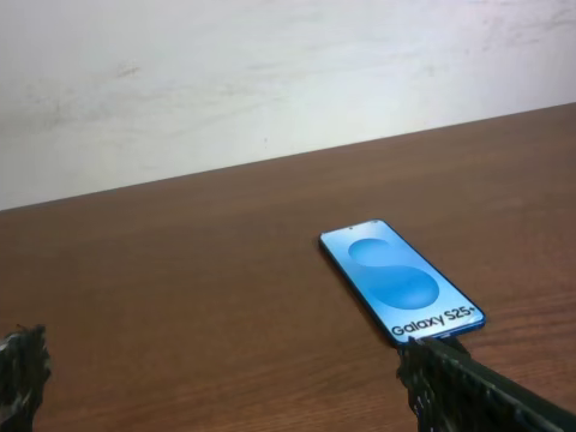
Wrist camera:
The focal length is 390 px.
Along the gripper's pointing direction, the phone lies ahead of the fingertips by 18 cm.
Laterally, the phone lies away from the gripper tips by 15 cm to the right.
